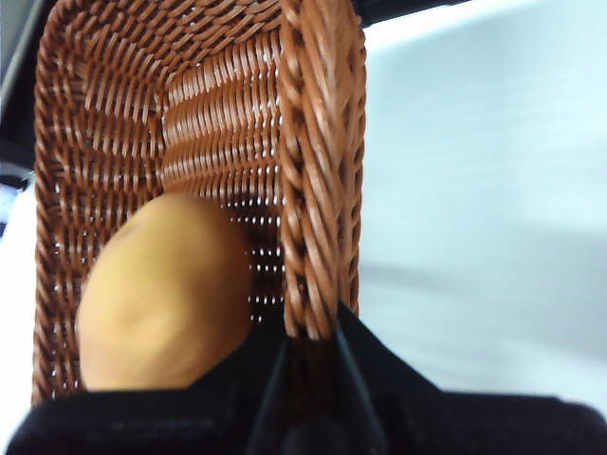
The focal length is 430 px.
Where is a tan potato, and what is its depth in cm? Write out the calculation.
Location: (163, 312)
Endpoints: (84, 292), (248, 292)
Size in the image = 248 − 84 = 164 px
True size ≈ 6.4 cm
Distance = focal length × true size ÷ size in the image = 430 × 6.4 ÷ 164 = 16.8 cm
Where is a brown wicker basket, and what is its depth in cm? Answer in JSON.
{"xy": [229, 101], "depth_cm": 22.0}
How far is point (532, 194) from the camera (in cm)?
27.4
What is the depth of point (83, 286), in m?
0.228
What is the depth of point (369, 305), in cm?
32.4
